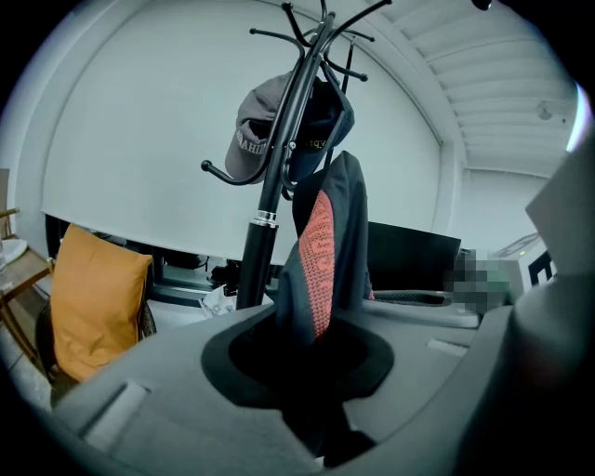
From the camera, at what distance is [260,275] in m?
0.233

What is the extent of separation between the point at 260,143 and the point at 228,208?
0.376m

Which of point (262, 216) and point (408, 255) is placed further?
point (408, 255)

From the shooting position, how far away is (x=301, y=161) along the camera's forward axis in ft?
0.804

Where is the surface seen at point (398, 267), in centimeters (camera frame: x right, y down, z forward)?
(31.0, 9.5, 37.4)

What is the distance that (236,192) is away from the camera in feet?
1.733

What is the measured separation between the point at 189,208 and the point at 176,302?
0.534 metres

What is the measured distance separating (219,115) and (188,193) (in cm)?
34.8

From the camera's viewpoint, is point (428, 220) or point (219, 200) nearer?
point (219, 200)

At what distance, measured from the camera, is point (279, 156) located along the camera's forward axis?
0.647ft

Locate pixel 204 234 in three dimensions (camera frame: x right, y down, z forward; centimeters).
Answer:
(-37.7, -0.7, 51.0)

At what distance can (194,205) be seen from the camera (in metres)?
0.474

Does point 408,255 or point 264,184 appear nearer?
point 264,184

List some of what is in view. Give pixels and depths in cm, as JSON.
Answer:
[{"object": "grey cap", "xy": [251, 139], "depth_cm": 21.6}]

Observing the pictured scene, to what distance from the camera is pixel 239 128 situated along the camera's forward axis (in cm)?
20.2

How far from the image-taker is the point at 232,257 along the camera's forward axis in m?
0.573

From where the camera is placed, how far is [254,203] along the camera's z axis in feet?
1.852

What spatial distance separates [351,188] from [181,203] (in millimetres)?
609
